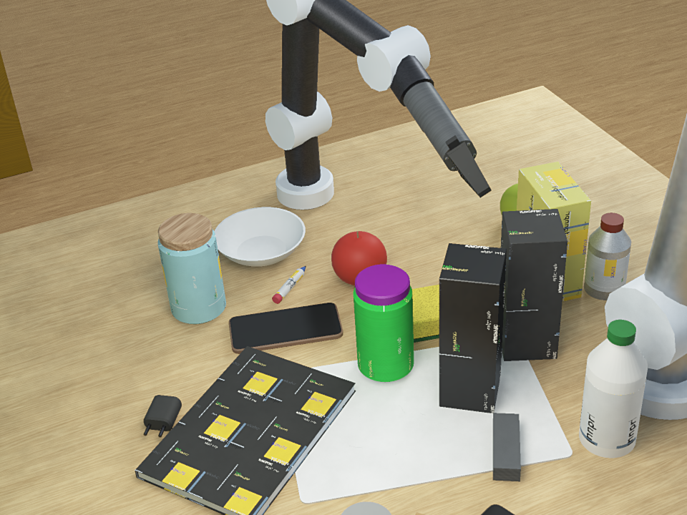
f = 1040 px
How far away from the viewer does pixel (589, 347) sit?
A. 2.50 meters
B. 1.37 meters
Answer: B
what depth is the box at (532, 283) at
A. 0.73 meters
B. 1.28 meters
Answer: B
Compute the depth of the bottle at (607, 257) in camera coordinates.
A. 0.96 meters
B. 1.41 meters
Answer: B
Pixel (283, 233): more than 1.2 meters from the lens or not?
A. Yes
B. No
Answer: A
